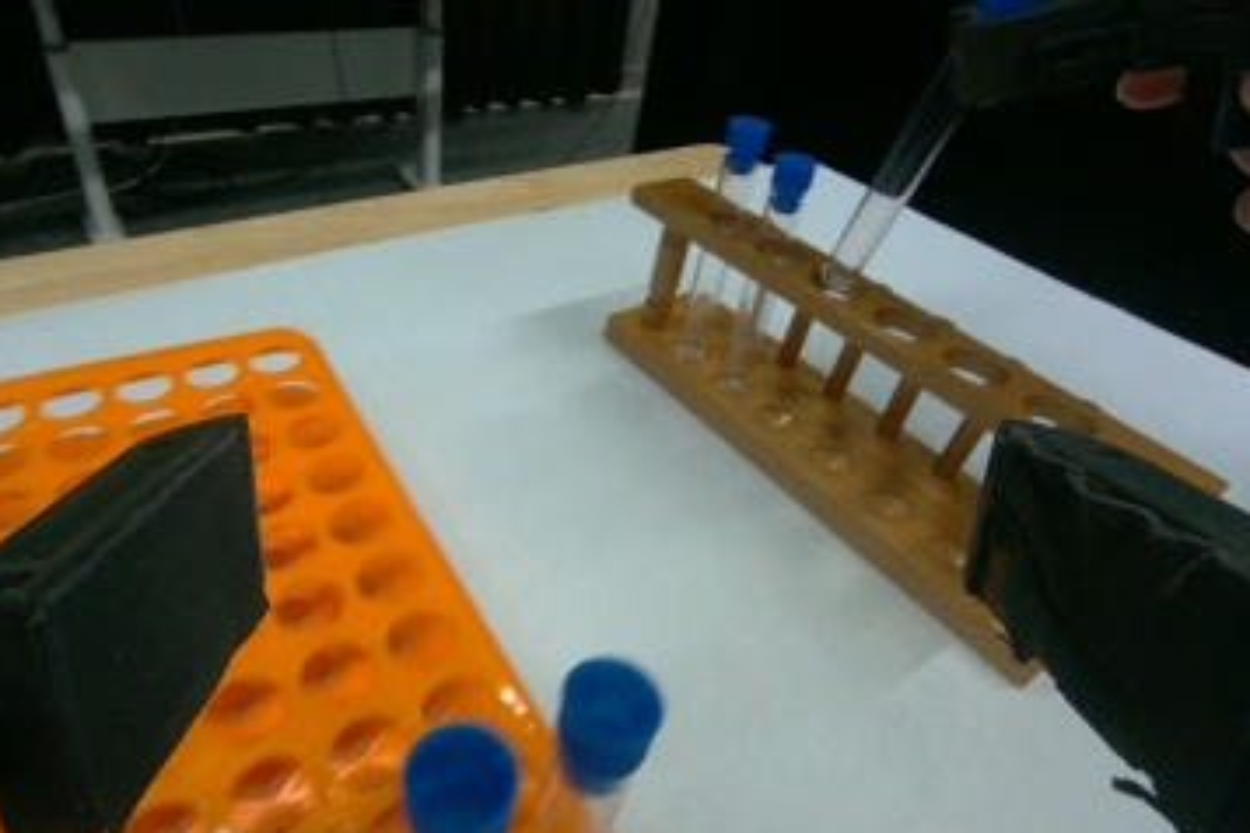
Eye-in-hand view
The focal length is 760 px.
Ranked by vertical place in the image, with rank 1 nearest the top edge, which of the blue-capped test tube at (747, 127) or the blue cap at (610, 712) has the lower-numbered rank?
the blue-capped test tube
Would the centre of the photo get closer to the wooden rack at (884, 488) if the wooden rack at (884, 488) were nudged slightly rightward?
no
